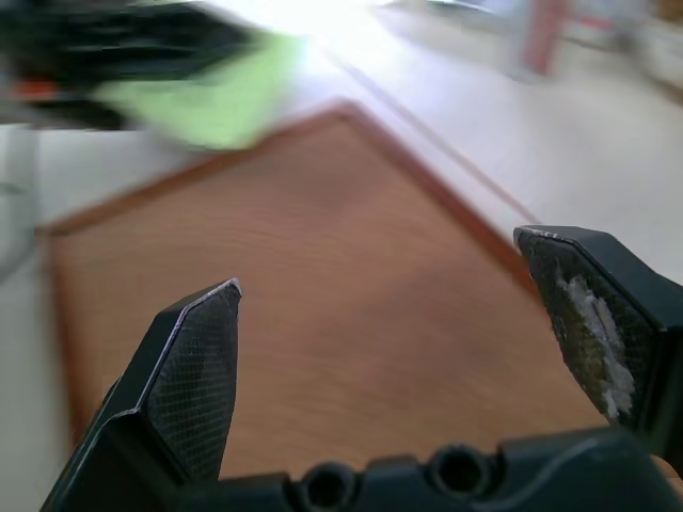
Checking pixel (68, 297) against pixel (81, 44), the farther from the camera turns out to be pixel (68, 297).
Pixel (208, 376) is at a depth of 8.1cm.
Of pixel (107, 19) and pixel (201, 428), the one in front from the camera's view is pixel (201, 428).
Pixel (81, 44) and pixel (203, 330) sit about 15.3cm from each other.
